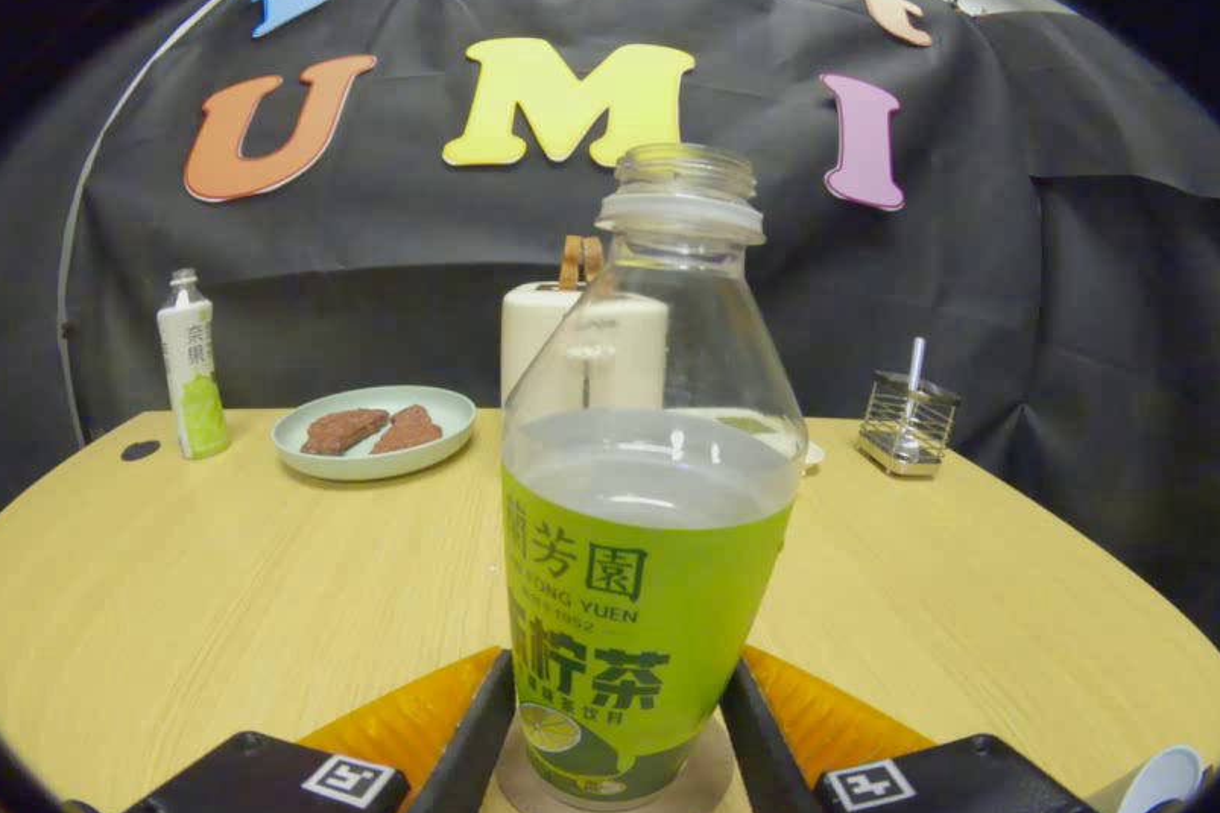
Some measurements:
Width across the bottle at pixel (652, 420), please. 5.8 centimeters
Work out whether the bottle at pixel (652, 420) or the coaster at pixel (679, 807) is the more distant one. the coaster
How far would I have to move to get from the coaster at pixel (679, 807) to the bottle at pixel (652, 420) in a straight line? 15.8 centimeters
